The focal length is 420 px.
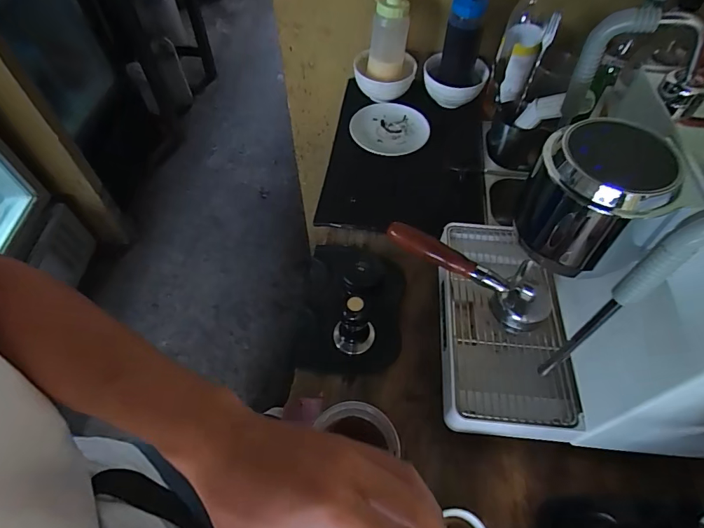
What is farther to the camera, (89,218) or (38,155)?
(89,218)

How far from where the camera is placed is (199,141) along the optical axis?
1856 mm

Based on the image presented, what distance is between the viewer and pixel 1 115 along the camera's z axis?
1.064 m

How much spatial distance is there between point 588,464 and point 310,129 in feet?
3.023

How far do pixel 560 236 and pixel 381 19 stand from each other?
617 millimetres

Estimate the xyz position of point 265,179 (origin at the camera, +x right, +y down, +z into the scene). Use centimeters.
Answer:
(-37.2, -36.1, 179.2)

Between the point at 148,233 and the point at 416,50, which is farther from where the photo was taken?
the point at 148,233

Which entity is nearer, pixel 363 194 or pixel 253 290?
pixel 363 194

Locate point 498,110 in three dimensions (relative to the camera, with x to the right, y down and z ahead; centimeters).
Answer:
(29.3, -30.6, 83.8)

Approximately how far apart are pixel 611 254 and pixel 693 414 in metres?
0.159

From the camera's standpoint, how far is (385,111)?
862 millimetres

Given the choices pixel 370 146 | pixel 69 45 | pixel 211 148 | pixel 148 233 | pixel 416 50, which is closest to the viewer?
pixel 370 146

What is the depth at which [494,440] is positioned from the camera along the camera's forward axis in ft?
1.687

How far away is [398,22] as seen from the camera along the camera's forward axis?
0.793m

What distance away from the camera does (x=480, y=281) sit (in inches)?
20.65

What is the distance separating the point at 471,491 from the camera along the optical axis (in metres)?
0.493

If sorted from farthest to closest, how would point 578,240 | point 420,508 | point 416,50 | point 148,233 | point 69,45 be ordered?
point 148,233 → point 69,45 → point 416,50 → point 578,240 → point 420,508

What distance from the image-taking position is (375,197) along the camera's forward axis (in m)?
0.825

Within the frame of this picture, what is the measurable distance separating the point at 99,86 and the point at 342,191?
3.992 feet

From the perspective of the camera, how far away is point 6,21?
1.146 m

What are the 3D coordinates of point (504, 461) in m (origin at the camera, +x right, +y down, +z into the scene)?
(0.181, 0.235, 0.500)

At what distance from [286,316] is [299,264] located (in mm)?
193

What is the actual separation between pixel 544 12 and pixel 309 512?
897 mm
